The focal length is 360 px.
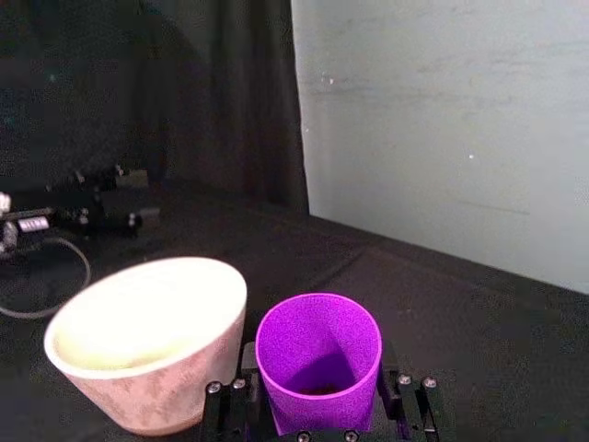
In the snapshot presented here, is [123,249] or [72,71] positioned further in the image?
[72,71]

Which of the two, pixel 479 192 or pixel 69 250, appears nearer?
pixel 69 250

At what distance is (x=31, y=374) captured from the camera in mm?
305

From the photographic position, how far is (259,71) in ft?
2.675

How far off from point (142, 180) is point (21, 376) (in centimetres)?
22.2

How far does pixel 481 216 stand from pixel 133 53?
2.446 feet

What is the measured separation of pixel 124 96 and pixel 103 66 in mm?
63

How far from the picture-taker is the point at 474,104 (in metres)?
0.623

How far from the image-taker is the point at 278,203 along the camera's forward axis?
946 millimetres

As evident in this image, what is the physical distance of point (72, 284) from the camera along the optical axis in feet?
1.437

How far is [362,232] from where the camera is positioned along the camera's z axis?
1.615 ft

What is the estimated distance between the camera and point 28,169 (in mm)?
672

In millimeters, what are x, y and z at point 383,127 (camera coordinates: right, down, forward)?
(188, -198, 763)

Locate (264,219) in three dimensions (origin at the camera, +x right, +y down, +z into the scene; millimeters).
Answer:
(-46, -3, 569)

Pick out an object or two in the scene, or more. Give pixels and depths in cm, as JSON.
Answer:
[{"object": "cup", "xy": [317, 354], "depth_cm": 17.3}, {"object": "white bowl", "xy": [147, 391], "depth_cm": 20.4}]

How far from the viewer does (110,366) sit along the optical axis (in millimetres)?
276

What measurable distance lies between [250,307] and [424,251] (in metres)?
0.215

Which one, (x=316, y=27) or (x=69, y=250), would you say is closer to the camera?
(x=69, y=250)
